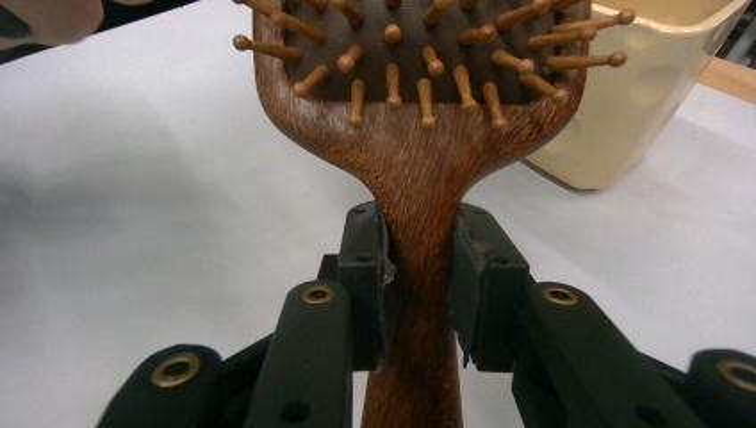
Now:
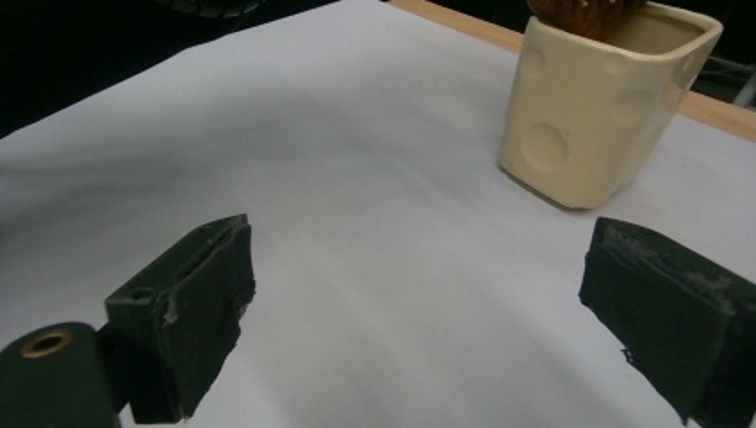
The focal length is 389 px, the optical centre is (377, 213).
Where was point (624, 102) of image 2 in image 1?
[646, 79]
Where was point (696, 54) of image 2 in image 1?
[727, 23]
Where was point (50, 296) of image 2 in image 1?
[33, 306]
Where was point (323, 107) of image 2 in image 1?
hidden
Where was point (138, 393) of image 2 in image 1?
on the gripper
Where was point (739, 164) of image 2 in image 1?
[753, 134]
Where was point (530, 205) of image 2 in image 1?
[537, 187]
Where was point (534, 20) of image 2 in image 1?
out of view
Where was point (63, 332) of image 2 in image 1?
on the gripper
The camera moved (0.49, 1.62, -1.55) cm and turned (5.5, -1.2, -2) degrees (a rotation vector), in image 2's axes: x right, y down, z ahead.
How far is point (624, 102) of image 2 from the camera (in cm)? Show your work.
In image 1: (646, 79)
Lens distortion: small
Without the rotation = (646, 79) rotated by (-5.5, 1.2, 2) degrees = (655, 127)
Parallax in x = 655 - 624 = 31 px
Pixels from centre = 655 - 377 = 278 px
Depth = (focal length * move right - pixels from centre * move ahead) / parallax = (389 * 0.49 - 278 * (-1.55)) / 31 = (190.61 - (-430.9)) / 31 = 621.51 / 31 = 20.0 cm
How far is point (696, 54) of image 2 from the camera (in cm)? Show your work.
In image 1: (727, 23)
Lens distortion: small
Without the rotation = (727, 23) rotated by (-5.5, 1.2, 2) degrees = (733, 76)
Parallax in x = 733 - 696 = 37 px
Pixels from centre = 733 - 377 = 356 px
Depth = (focal length * move right - pixels from centre * move ahead) / parallax = (389 * 0.49 - 356 * (-1.55)) / 37 = (190.61 - (-551.8)) / 37 = 742.41 / 37 = 20.1 cm
